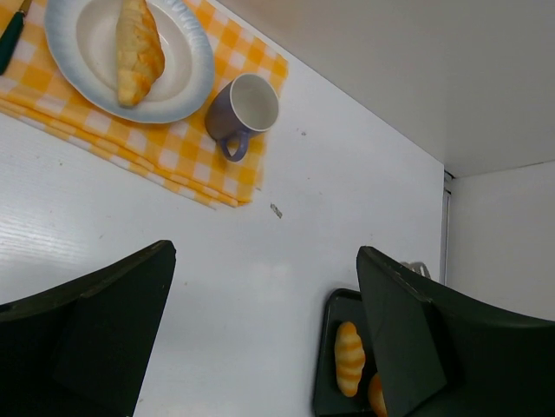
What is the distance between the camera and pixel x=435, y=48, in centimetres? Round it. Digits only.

58

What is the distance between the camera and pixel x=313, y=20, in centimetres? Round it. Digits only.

57

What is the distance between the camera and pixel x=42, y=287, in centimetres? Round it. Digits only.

38

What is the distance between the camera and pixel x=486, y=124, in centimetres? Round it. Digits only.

76

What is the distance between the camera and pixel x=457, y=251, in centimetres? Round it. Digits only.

98

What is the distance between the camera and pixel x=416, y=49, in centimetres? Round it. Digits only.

59

